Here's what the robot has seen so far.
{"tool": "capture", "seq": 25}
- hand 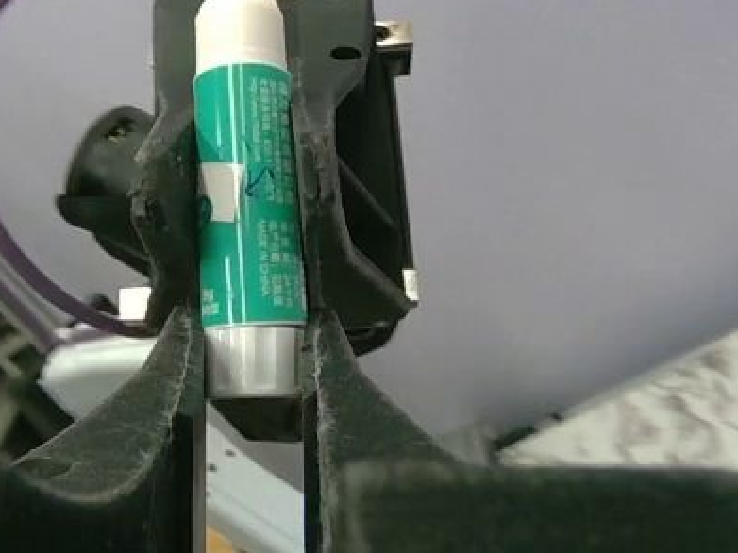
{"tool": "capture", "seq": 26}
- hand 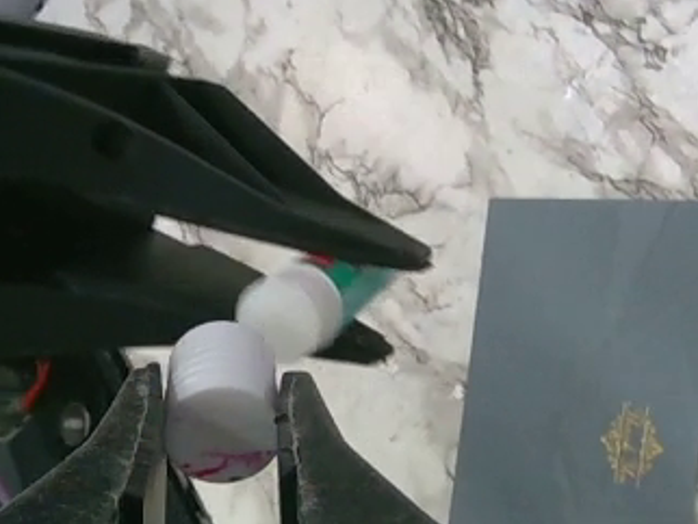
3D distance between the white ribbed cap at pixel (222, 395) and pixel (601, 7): 36.3 centimeters
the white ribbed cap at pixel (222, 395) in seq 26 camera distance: 13.1 centimeters
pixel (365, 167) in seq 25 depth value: 20.1 centimeters
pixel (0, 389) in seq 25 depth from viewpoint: 262.7 centimeters
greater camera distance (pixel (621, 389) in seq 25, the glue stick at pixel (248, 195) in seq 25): pixel (621, 389) in seq 25
